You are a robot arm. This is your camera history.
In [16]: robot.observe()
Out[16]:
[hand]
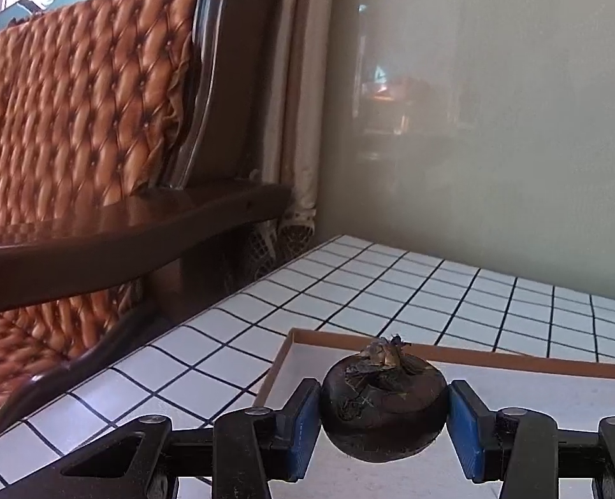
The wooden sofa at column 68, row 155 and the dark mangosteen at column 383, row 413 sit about 62.1 cm from each other.
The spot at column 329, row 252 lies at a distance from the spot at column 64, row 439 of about 39.3 cm.
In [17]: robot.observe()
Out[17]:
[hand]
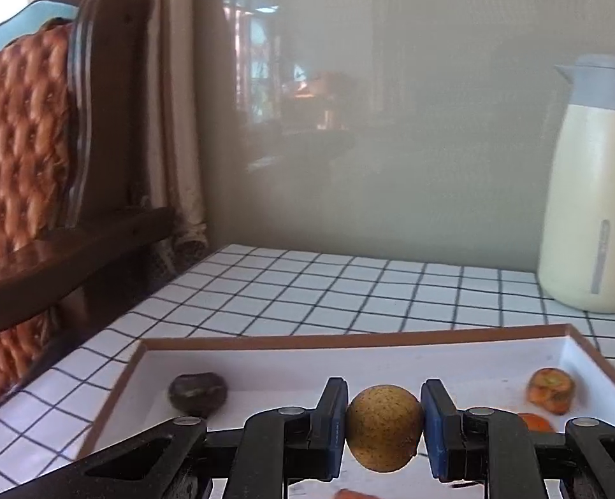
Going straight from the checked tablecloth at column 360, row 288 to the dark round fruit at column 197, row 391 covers 26.7 cm.
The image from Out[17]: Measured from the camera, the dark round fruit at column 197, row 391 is 30.3 cm away.
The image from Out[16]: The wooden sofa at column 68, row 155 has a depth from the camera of 59.8 cm.
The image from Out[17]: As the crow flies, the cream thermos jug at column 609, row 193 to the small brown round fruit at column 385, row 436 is 40.4 cm.
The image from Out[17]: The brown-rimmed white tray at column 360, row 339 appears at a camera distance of 33.5 cm.
